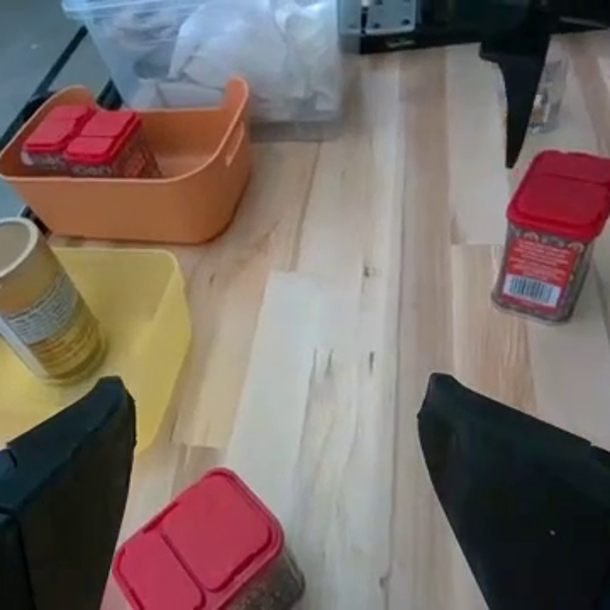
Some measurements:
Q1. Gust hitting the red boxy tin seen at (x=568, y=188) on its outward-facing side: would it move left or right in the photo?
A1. left

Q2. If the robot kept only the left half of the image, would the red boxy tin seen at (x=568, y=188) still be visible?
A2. no

